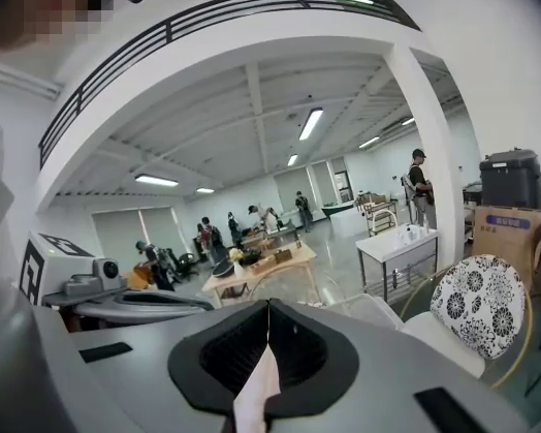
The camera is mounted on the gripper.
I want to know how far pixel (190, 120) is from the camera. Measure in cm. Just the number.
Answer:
180.6
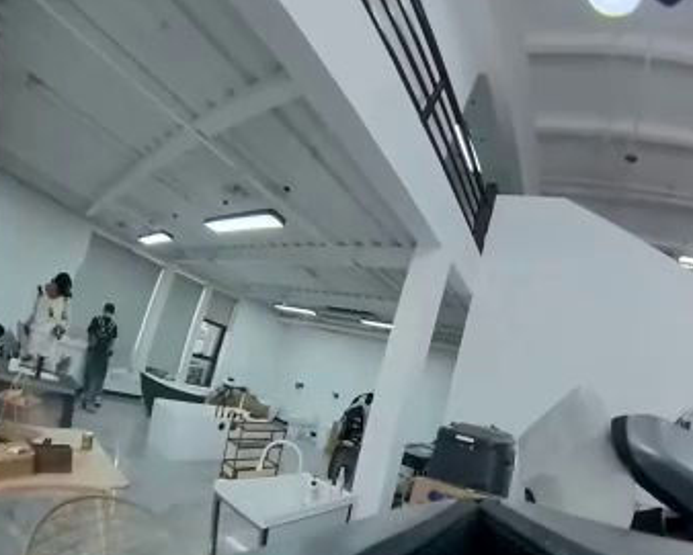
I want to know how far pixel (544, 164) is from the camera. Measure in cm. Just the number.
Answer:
518.4
